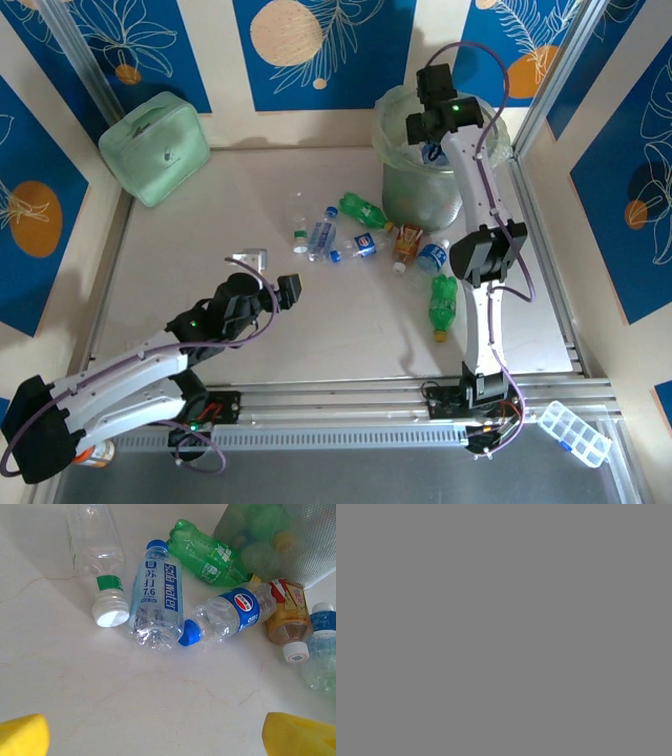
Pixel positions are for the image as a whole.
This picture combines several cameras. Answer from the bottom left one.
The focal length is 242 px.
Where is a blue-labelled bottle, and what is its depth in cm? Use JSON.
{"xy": [326, 649], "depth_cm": 33.4}
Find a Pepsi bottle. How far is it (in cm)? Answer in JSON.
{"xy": [230, 615], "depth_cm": 29.3}
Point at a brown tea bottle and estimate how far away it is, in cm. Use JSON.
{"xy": [289, 612], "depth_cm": 33.9}
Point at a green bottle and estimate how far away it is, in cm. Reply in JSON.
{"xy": [206, 551], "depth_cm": 35.1}
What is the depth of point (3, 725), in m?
0.082
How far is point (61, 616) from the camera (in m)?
0.271
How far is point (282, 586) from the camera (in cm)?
36.7
